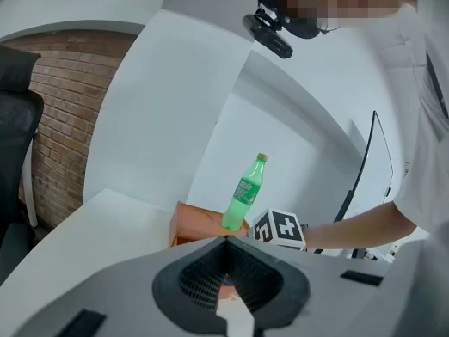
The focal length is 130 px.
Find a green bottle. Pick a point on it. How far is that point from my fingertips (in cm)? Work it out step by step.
Where the fingertips would meet: at (231, 234), depth ~ 11.0 cm
Green bottle: at (249, 187), depth ~ 34.0 cm
Ahead = object depth - fingertip depth = 34.0 - 11.0 = 23.0 cm
Right of the fingertips ~ 6.2 cm
Down from the fingertips ~ -1.9 cm
Distance = sqrt(ahead**2 + right**2 + down**2) = sqrt(23.0**2 + 6.2**2 + (-1.9)**2) = 23.9 cm
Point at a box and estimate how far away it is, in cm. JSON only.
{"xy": [277, 227], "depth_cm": 18.4}
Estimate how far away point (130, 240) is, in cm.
25.0
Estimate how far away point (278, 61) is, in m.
0.428
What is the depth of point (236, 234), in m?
0.359
